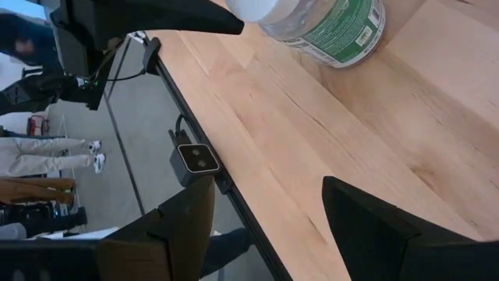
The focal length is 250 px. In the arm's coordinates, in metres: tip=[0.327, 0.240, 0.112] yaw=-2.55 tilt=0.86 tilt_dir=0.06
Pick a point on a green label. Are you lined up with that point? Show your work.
Green label: at (341, 39)
Spot straight below the gripper: (373, 171)
Gap right in the picture ≈ -0.002 m
Gap up in the picture ≈ 0.088 m
Picture right, in the arm's axes = (cos(yaw), sin(yaw)) = (cos(-2.55), sin(-2.55)) = (-0.830, -0.558)
Picture up, in the arm's axes = (-sin(yaw), cos(yaw)) = (0.558, -0.830)
Move = gap right * picture right + gap up * picture up = -0.002 * (-0.830, -0.558) + 0.088 * (0.558, -0.830) = (0.051, -0.072) m
New position = tip + move = (0.327, 0.240) + (0.051, -0.072) = (0.378, 0.168) m
Distance to move = sqrt(0.051^2 + (-0.072)^2) = 0.088 m
Lined up (within 0.02 m)? 0.088 >= 0.02, so no
